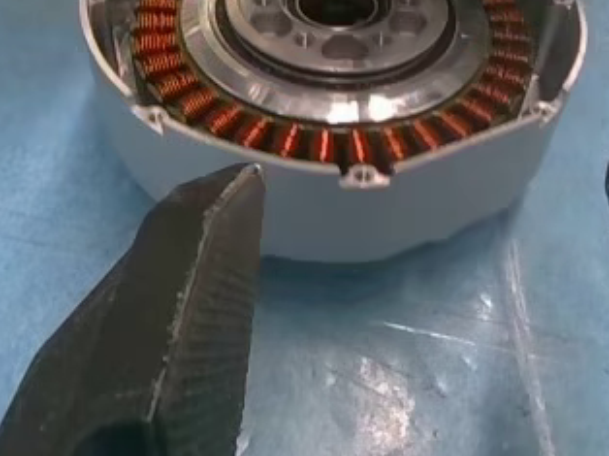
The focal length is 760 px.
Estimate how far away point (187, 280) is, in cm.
7.1
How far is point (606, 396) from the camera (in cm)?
13.4
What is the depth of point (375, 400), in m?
0.129
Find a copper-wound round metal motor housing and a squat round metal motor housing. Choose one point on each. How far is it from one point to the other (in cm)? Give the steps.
Copper-wound round metal motor housing: at (394, 94), depth: about 13.7 cm
Squat round metal motor housing: at (334, 212), depth: about 12.6 cm
Gap in the image plane: about 2.3 cm
Depth gap = 13.7 - 12.6 = 1.1 cm
Total distance = sqrt(gap in the image plane^2 + depth gap^2) = sqrt(2.3^2 + 1.1^2) = 2.5 cm
